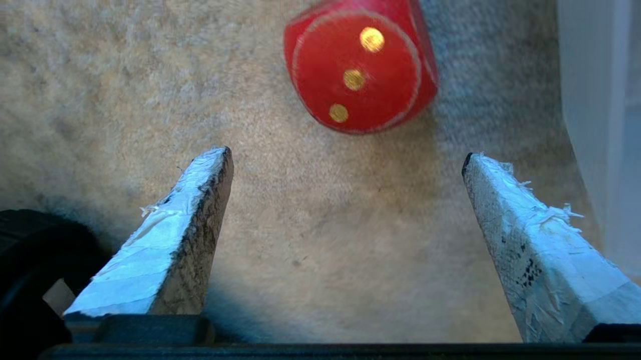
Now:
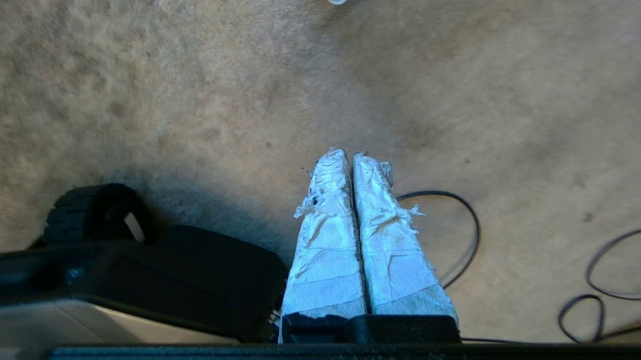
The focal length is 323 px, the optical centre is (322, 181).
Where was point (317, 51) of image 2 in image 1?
[450, 195]
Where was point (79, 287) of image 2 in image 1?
out of view
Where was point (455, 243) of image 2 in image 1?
out of view
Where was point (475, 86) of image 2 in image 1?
out of view
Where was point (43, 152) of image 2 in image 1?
out of view
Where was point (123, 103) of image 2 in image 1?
[75, 127]
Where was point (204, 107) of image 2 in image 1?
hidden
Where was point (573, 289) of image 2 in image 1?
out of view
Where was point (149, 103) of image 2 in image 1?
[119, 143]
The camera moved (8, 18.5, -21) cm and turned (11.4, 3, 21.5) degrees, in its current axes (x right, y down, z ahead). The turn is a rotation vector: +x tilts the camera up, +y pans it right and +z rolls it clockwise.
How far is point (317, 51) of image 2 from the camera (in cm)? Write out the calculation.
In image 1: (450, 195)
Lens distortion: small
With the camera's turn undone = (450, 195) rotated by (-11.4, -3, -21.5) degrees = (441, 213)
Shift in y = 213 - 51 = 162 px
Pixels from centre = 213 - 181 = 32 px
Depth = (focal length * move down - pixels from centre * move ahead) / shift = (323 * 18.5 - 32 * (-21)) / 162 = (5975.5 - (-672)) / 162 = 6647.5 / 162 = 41.0 cm
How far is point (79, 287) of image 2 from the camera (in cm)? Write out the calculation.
In image 1: out of view, so can't triangulate
Depth ~ 28.3 cm
